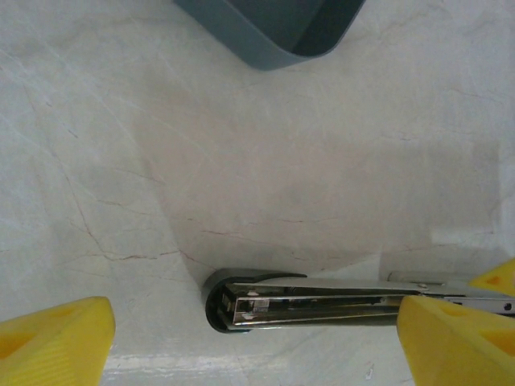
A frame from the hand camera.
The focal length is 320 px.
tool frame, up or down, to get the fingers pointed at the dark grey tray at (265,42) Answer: up
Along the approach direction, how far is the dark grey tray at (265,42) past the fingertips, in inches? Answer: 3.3
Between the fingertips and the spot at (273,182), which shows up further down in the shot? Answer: the fingertips
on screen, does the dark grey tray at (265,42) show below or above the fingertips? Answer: above
